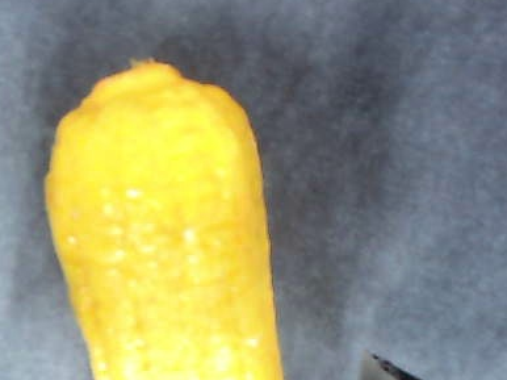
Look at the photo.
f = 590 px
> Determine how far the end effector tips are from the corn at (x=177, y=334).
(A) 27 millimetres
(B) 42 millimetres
(A) 27 millimetres
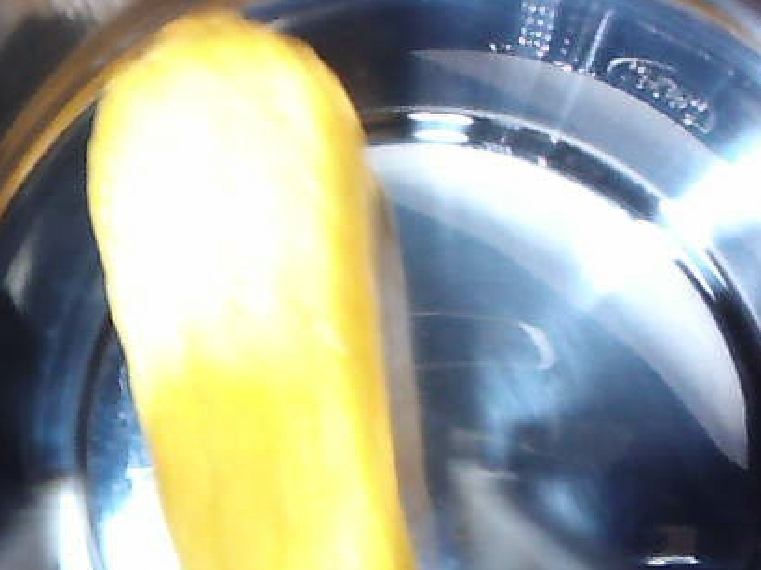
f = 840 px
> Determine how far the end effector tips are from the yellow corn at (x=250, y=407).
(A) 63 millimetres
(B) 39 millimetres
(B) 39 millimetres
